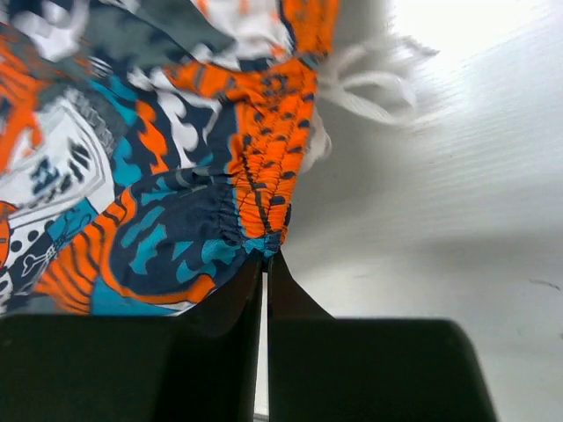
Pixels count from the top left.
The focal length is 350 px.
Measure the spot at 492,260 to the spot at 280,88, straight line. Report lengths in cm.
17.0
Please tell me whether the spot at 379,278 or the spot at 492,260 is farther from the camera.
spot at 379,278
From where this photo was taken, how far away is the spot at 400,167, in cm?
22.5
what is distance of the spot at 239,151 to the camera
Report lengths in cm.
20.9
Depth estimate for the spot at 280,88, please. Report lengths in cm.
20.4
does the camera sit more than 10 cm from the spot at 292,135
yes
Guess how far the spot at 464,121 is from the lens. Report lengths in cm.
20.0
